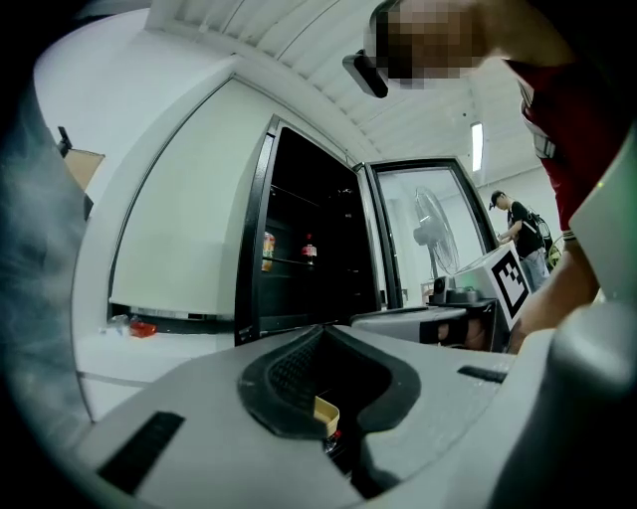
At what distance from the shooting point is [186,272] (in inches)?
21.72

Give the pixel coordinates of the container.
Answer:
[325, 409]

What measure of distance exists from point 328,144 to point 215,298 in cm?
212.4

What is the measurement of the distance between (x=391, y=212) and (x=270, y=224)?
0.454m

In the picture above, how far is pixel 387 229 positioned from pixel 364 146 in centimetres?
236.7

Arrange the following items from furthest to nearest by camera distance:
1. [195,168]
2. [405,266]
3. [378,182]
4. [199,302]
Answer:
[195,168] → [199,302] → [378,182] → [405,266]

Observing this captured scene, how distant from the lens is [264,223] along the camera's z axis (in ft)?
0.776

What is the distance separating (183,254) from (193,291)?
0.596ft

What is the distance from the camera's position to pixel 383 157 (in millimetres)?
2444

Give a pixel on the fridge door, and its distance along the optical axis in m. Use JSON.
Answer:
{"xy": [383, 239], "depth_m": 0.414}

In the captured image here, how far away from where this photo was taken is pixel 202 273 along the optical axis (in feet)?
1.976

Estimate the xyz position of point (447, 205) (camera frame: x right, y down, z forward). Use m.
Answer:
(0.446, -0.171, 0.419)

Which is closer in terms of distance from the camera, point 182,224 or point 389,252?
point 389,252

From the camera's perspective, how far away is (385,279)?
40.2 cm

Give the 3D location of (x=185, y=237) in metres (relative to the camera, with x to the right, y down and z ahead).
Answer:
(-0.637, -0.081, 0.575)

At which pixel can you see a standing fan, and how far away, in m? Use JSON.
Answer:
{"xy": [430, 234], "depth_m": 0.423}

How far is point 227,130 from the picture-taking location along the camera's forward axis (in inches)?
31.62

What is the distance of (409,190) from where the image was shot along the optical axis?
465mm

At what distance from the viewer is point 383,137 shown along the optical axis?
2030 mm

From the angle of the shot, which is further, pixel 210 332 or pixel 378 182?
pixel 210 332
